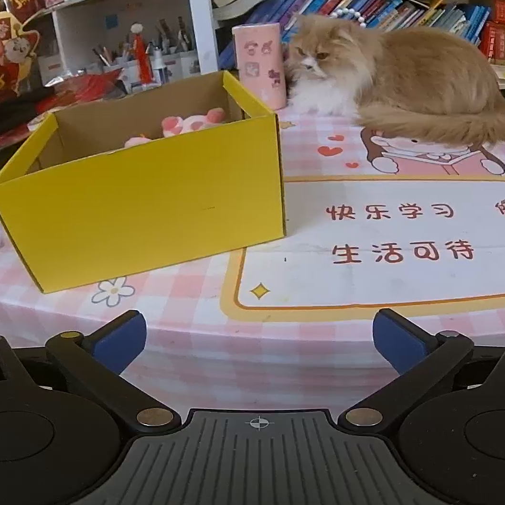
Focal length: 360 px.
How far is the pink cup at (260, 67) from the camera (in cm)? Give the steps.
Physical span ≈ 7.9 cm
Edge pixels: (238, 70), (283, 65)
Apparent span = √((283 − 238)² + (70 − 65)²) = 45 px
Distance = focal length × physical span ÷ apparent span = 360 × 7.9 ÷ 45 = 63.2 cm
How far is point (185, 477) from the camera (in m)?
0.045
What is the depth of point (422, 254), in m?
0.292
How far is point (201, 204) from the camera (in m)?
0.282
